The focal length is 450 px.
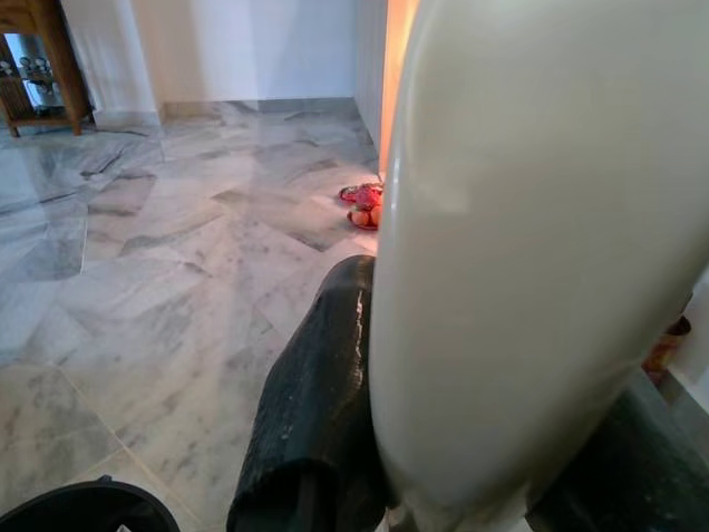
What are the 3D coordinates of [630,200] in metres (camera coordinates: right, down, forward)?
(0.035, -0.008, 0.057)

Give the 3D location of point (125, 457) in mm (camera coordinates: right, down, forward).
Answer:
(-450, 376, 891)

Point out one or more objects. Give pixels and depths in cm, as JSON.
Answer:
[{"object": "dustpan handle", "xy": [523, 244], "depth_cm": 6.2}]

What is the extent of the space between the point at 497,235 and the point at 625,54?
1.00 inches

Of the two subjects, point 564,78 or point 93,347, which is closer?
point 564,78

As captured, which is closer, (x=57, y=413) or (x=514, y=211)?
(x=514, y=211)

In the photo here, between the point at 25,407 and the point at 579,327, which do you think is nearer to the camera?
the point at 579,327

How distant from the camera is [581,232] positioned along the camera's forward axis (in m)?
0.060

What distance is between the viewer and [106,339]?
1.138 meters

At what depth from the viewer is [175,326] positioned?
1181mm

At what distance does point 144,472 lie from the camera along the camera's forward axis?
34.24 inches

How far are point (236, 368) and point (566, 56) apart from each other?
43.11 inches

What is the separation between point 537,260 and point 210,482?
0.941m

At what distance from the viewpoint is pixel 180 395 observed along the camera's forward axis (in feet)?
3.299

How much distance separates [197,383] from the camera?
3.393 ft

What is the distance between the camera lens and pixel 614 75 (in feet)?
0.169

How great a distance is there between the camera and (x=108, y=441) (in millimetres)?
917

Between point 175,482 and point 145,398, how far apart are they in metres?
0.219
